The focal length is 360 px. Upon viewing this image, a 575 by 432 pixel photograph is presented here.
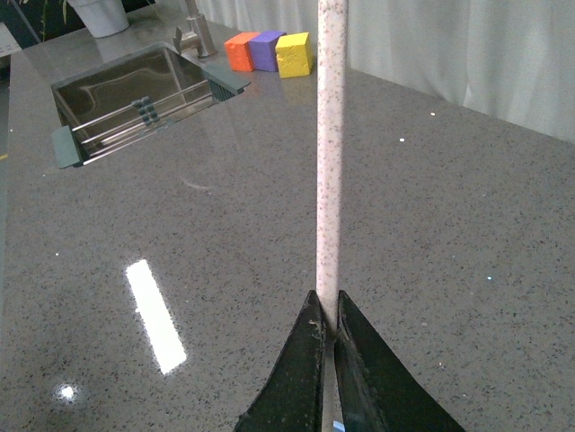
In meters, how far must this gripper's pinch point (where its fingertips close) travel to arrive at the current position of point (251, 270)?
0.275

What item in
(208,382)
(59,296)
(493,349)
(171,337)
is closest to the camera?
(493,349)

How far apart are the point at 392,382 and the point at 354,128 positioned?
501 millimetres

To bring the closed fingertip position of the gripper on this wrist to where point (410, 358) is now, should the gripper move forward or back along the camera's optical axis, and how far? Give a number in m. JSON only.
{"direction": "forward", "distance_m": 0.173}

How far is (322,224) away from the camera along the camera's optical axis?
0.285 ft

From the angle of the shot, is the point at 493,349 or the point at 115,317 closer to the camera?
the point at 493,349

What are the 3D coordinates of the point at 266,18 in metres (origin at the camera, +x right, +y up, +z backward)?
(-0.054, 0.510, -0.898)

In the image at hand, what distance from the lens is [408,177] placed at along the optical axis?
42.9 cm

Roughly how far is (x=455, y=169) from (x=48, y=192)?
61.5cm

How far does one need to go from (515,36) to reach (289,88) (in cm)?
37.0

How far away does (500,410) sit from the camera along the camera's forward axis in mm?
237

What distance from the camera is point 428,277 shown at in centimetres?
32.3

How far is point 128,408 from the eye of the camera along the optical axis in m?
0.291

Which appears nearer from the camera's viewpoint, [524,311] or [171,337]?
[524,311]

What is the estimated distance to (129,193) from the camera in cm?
53.1

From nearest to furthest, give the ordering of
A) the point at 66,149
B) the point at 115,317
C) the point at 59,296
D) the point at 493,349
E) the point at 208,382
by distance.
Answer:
1. the point at 493,349
2. the point at 208,382
3. the point at 115,317
4. the point at 59,296
5. the point at 66,149

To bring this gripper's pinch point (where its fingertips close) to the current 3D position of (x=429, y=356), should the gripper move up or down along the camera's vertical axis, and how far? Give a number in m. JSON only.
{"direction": "down", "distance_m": 0.082}

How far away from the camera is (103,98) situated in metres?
1.027

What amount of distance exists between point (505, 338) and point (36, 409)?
39.2 cm

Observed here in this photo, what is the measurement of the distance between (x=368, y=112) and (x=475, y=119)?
152mm

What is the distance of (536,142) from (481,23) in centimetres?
16.7

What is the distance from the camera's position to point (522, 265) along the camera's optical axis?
1.025ft

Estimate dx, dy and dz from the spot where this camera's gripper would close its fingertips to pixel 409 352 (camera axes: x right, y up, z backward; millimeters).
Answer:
(87, -80, -177)

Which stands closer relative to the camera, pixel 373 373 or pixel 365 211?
pixel 373 373

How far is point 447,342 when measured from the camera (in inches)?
10.90

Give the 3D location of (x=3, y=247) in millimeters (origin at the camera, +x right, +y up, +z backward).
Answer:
(-404, -39, -503)

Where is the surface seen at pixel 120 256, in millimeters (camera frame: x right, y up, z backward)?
(-201, -44, -429)
